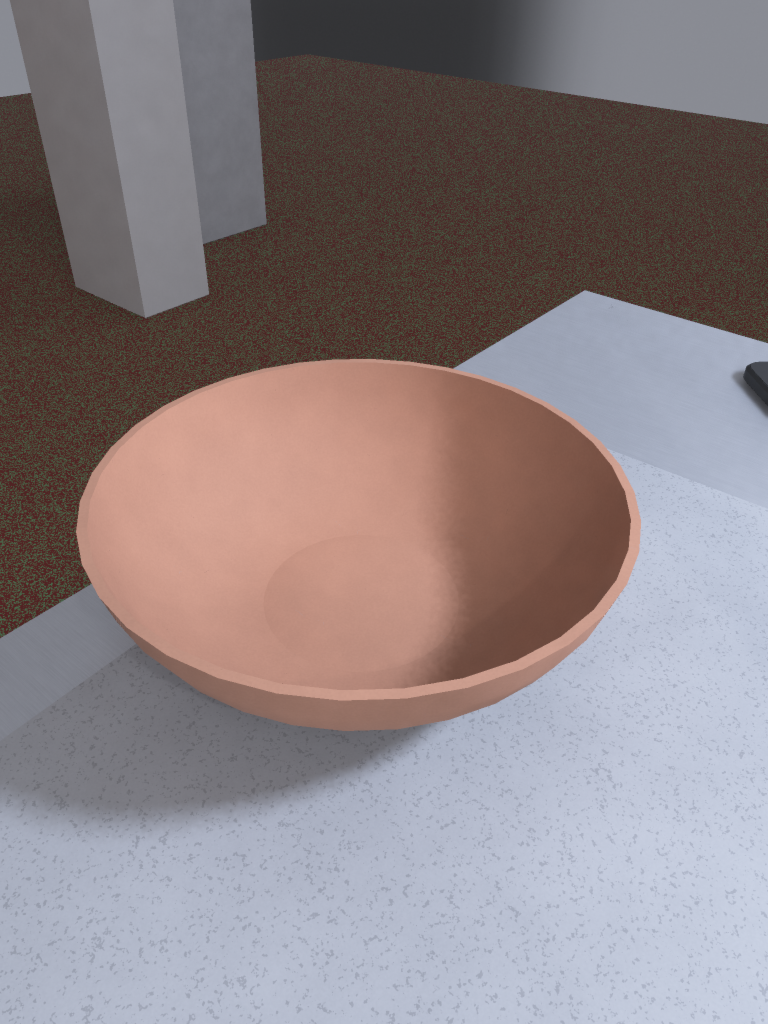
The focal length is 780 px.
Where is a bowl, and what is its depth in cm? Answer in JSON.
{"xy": [358, 540], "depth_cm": 30.3}
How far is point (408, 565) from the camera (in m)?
0.292
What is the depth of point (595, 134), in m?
3.722
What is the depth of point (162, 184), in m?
1.840
